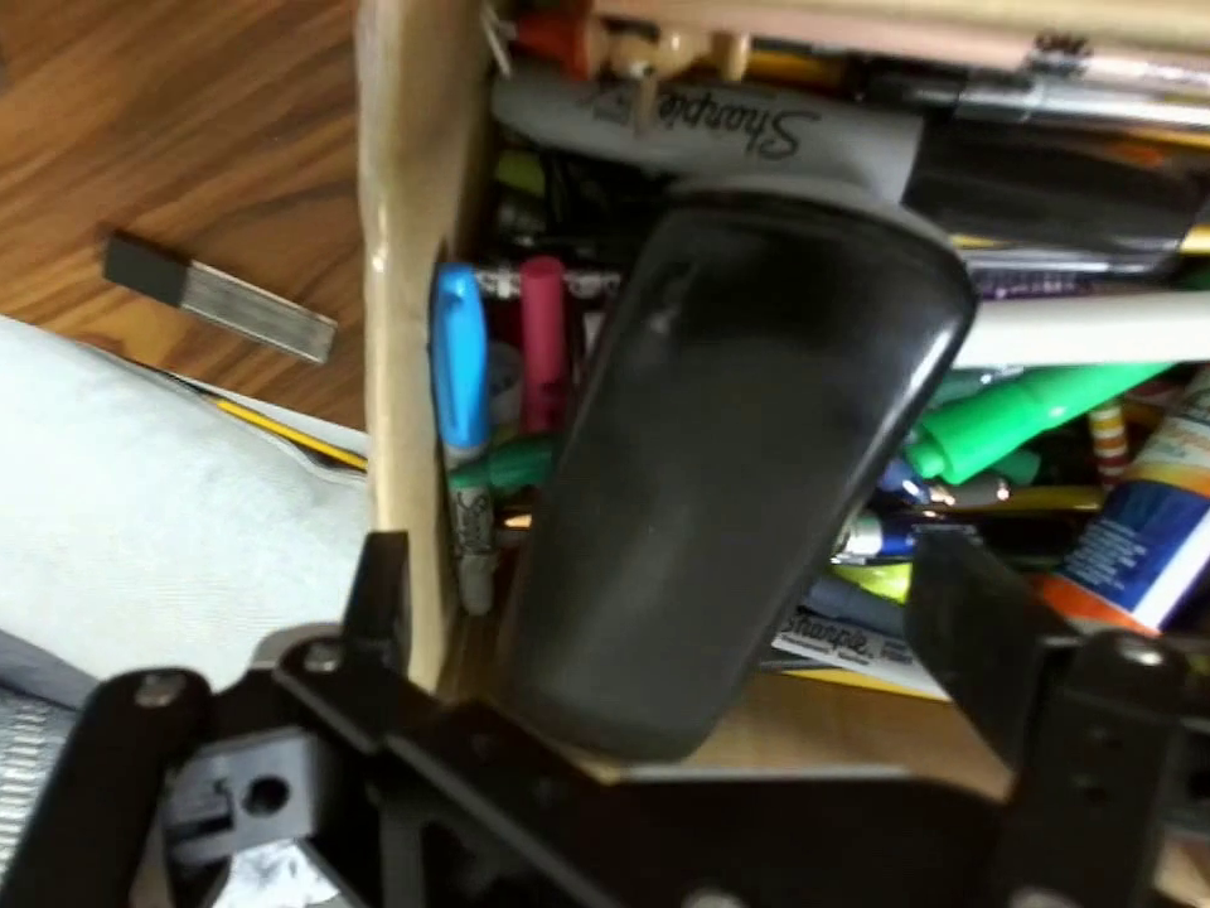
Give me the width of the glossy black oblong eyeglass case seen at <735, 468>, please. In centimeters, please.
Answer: 5.5
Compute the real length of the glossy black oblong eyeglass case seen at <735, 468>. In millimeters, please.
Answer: 133
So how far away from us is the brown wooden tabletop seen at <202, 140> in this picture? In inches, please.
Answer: 10.0
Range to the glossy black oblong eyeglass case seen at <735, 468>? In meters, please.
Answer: 0.176
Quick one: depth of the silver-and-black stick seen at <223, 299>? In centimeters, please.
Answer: 27.8
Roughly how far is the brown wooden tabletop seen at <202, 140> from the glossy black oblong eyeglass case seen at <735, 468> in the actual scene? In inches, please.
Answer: 6.8
